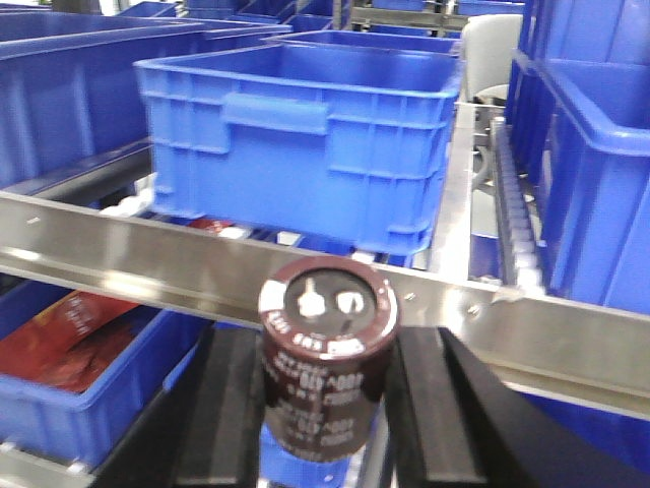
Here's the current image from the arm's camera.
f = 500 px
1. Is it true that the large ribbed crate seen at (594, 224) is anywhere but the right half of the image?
no
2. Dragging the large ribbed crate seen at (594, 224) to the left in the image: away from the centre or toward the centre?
toward the centre
